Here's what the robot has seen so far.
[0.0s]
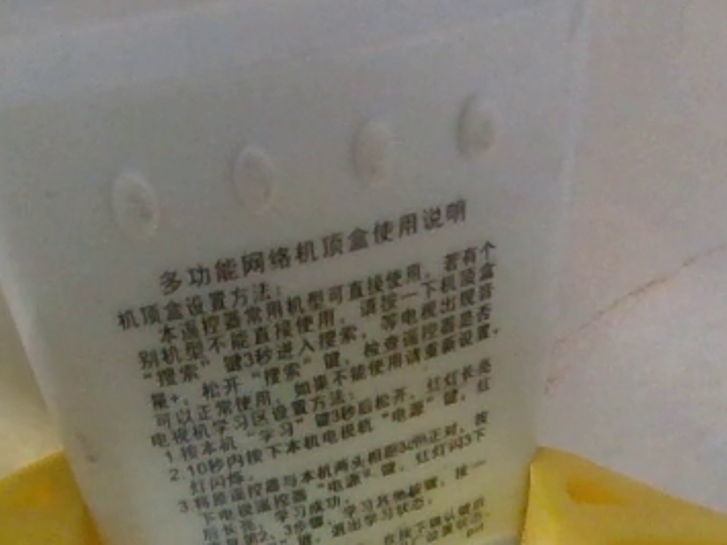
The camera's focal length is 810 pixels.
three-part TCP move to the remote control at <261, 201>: Left by 0.2 inches, up by 1.8 inches, back by 0.6 inches.
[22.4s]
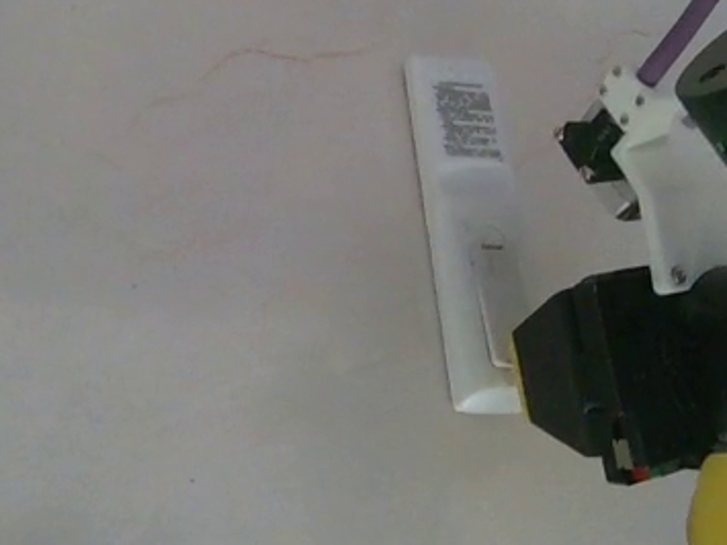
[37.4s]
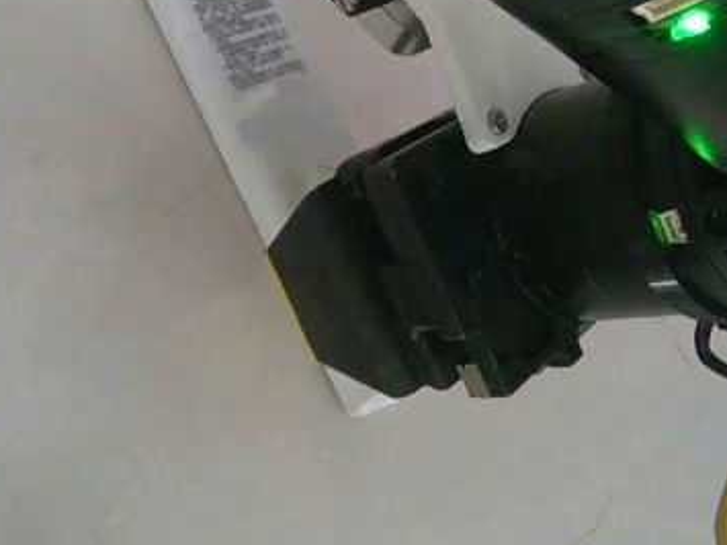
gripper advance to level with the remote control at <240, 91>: 8.0 inches.
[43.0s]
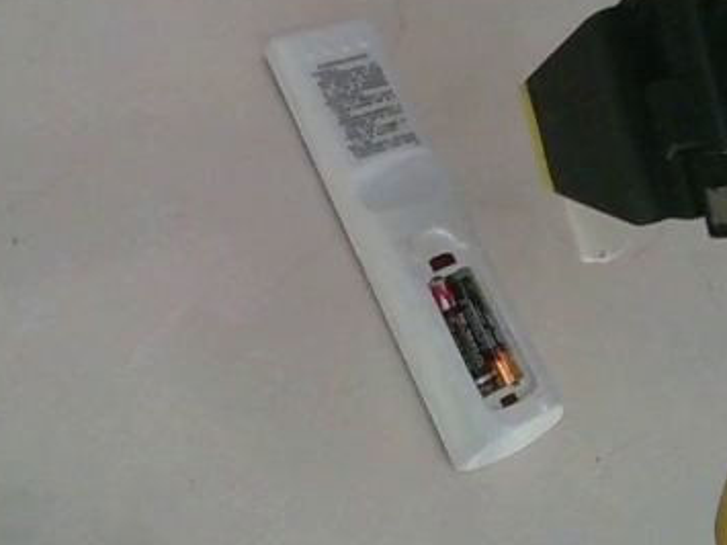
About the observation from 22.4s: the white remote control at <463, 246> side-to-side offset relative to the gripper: Right by 2.9 inches.
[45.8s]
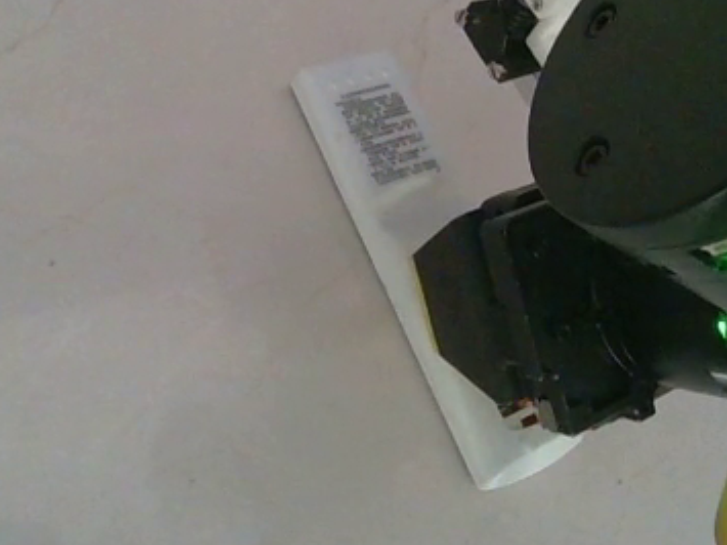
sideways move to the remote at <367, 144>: Right by 0.9 inches.
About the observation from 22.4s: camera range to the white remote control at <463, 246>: 15.0 inches.
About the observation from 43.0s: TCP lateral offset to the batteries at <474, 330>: Right by 2.4 inches.
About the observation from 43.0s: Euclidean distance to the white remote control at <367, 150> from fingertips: 8.9 inches.
